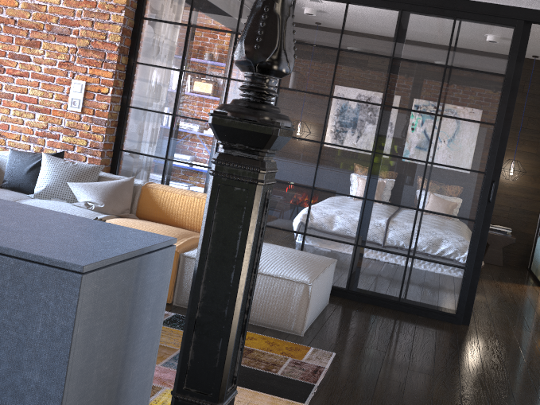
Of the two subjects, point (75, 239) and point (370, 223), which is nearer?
point (75, 239)

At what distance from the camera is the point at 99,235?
214 cm

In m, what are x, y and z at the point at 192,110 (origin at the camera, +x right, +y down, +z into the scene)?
(-0.65, -0.77, 5.88)

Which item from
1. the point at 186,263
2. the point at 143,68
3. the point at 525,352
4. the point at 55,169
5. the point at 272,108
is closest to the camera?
the point at 272,108

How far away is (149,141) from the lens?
19.6 feet

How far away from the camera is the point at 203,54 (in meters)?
5.82

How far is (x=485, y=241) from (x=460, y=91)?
1174 mm

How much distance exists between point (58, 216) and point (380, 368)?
7.70 ft

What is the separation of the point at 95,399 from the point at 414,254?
3898 mm

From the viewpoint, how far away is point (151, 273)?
2161 mm

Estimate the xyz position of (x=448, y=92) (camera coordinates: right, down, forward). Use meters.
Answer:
(1.38, -0.84, 5.36)

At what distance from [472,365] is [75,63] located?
12.8 ft

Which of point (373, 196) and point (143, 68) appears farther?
point (143, 68)

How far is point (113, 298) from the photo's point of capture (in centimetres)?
193

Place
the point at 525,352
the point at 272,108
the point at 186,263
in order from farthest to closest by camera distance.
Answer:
the point at 525,352 → the point at 186,263 → the point at 272,108

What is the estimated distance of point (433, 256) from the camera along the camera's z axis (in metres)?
5.47

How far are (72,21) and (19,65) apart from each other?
0.61 meters

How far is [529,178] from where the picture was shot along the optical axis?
9.23 metres

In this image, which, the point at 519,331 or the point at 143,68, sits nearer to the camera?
the point at 519,331

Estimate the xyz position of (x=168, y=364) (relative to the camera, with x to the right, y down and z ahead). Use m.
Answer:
(-0.50, 0.80, 3.51)

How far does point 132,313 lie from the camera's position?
2082 mm

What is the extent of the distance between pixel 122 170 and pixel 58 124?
0.65 meters

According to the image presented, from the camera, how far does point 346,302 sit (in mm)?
5515
